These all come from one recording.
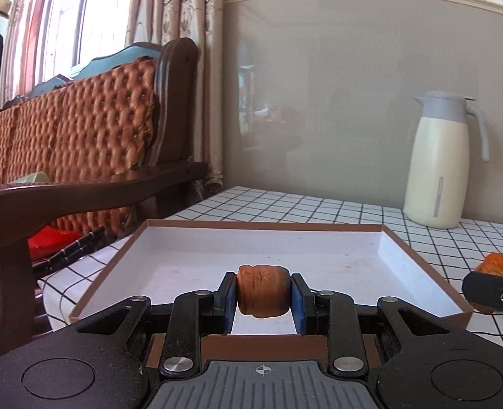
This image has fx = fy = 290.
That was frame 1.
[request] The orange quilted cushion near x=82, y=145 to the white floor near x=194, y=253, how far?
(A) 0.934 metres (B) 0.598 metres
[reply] B
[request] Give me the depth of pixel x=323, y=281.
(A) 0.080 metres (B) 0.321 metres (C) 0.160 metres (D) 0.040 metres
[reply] B
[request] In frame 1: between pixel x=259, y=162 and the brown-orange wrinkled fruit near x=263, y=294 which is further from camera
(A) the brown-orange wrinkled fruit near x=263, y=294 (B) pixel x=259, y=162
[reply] B
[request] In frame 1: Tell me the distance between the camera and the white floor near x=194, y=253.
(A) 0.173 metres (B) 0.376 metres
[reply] B
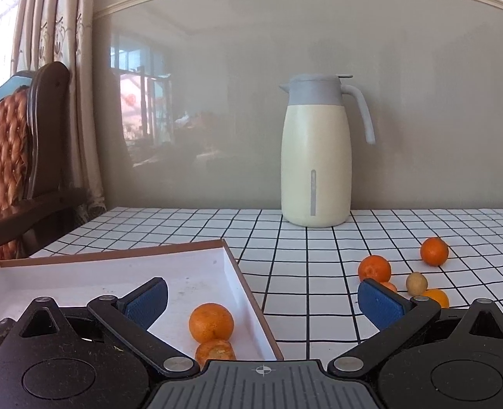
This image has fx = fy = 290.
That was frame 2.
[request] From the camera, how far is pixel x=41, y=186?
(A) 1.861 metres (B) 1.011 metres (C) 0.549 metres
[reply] C
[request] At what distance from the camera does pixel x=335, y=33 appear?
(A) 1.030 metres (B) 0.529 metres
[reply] B
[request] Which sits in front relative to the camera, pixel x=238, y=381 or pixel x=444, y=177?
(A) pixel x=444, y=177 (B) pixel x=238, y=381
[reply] B
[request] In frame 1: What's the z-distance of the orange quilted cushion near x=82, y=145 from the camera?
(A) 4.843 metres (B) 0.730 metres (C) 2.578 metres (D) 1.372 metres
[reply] B
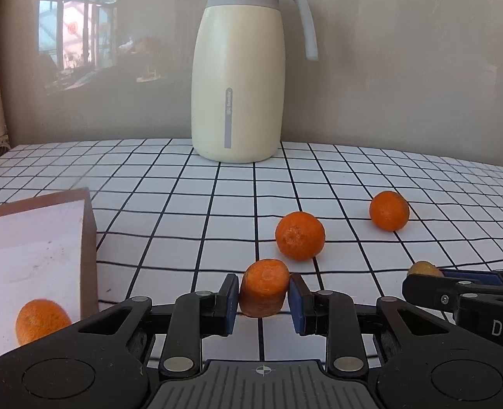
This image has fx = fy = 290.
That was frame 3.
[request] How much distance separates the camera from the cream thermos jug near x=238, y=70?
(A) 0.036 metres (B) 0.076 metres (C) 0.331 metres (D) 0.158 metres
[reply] C
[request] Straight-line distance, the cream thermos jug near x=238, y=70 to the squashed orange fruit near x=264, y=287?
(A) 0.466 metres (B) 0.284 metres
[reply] B
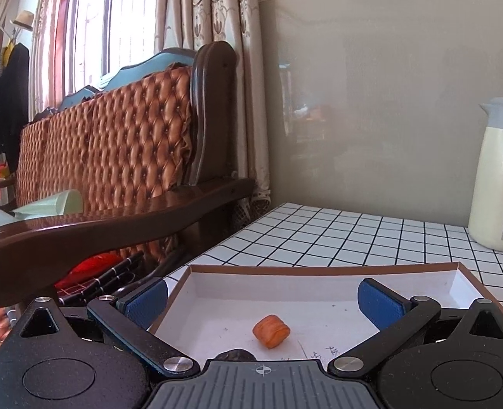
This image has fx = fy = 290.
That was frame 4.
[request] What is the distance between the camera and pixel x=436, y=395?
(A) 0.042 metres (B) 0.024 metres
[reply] A
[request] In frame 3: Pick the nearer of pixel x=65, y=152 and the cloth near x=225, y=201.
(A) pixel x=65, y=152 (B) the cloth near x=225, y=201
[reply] B
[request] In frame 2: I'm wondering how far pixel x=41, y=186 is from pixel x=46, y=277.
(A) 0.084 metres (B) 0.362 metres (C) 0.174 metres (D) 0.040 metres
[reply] B
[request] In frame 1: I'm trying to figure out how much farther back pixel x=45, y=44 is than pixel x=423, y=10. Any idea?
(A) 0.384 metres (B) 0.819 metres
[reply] B
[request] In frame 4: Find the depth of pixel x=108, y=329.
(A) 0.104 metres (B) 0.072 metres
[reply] B
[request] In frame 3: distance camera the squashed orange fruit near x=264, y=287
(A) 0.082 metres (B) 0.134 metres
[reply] B
